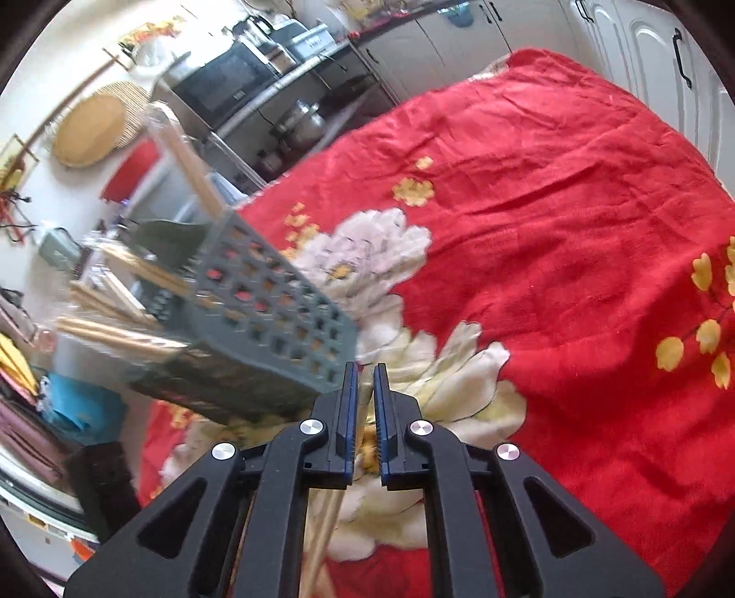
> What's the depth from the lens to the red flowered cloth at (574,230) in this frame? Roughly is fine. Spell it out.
twelve centimetres
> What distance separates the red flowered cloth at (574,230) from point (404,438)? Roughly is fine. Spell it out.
fourteen centimetres
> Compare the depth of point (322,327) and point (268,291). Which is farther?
point (322,327)
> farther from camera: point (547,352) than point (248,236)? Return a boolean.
false
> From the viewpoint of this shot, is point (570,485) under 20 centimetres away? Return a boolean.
true
